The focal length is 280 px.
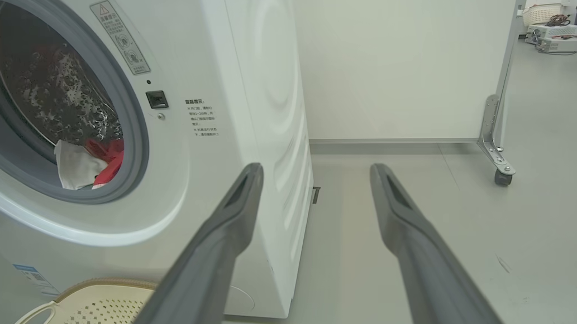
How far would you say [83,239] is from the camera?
505 millimetres

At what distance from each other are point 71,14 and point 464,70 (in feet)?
3.147

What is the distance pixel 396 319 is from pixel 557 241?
0.471 m

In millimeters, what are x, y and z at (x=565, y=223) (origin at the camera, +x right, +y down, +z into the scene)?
(727, 163, 653)

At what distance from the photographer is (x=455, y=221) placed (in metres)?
0.730

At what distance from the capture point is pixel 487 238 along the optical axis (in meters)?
0.661

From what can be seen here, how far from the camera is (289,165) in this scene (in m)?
0.602

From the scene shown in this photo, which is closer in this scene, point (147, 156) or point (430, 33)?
point (147, 156)

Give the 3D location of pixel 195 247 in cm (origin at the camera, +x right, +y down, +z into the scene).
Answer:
(-2.6, 2.3, 7.5)

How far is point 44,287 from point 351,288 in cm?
70.4

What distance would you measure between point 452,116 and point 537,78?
130.9cm

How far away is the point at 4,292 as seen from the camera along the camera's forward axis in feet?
2.383

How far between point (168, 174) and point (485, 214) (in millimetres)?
807

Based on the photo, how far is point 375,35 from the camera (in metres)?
0.834

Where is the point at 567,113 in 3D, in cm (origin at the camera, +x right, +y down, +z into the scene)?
(130.7, -23.1, 117.6)

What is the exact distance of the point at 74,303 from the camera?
1.718ft

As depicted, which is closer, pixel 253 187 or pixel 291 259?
pixel 253 187

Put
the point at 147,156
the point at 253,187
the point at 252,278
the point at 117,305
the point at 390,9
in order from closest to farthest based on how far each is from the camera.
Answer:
the point at 253,187 → the point at 147,156 → the point at 252,278 → the point at 117,305 → the point at 390,9

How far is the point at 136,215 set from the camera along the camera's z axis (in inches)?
18.40

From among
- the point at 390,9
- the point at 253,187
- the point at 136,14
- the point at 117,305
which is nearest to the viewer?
the point at 253,187

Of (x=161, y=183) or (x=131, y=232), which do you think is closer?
(x=161, y=183)

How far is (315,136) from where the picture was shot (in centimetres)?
105.2

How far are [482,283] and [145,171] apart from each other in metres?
0.700
